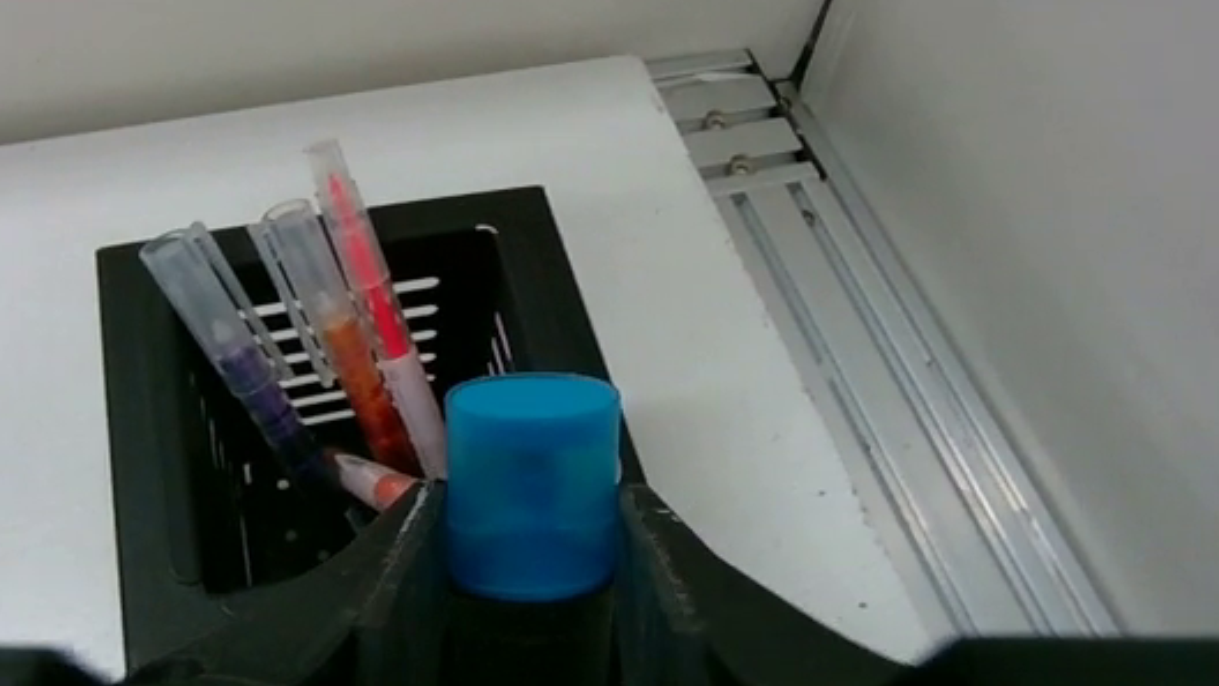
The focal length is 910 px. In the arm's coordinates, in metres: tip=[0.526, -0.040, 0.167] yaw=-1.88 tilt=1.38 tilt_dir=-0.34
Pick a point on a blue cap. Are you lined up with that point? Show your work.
Blue cap: pixel (532, 437)
Spot straight below the gripper: (527, 504)
Error right in the image ~ -0.002 m
Error up in the image ~ -0.001 m
Image right, in the arm's axes = (cos(yaw), sin(yaw)) = (cos(-1.88), sin(-1.88)) = (-0.304, -0.953)
Image up, in the arm's axes = (-sin(yaw), cos(yaw)) = (0.953, -0.304)
Move = error right * image right + error up * image up = -0.002 * (-0.304, -0.953) + (-0.001) * (0.953, -0.304) = (0.000, 0.002) m
Goal = tip + move = (0.526, -0.040) + (0.000, 0.002) = (0.526, -0.038) m
Length of the move = sqrt(0.000**2 + 0.002**2) = 0.002 m
Lined up (within 0.02 m)? 0.002 < 0.02, so yes
